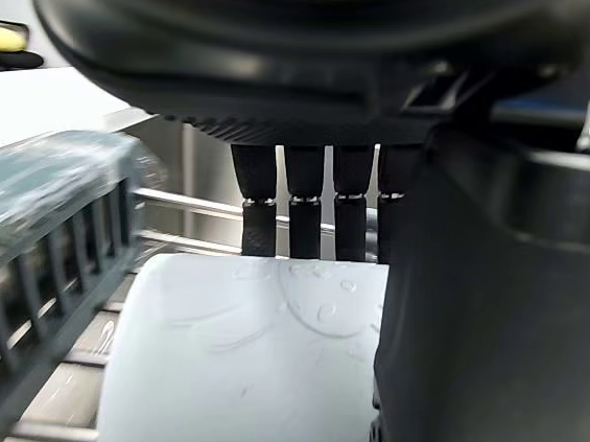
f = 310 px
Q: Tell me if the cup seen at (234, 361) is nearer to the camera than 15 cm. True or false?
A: True
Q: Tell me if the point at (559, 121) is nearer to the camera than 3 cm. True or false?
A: False
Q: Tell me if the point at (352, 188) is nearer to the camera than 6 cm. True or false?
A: False
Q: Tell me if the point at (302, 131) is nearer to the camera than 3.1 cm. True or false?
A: False
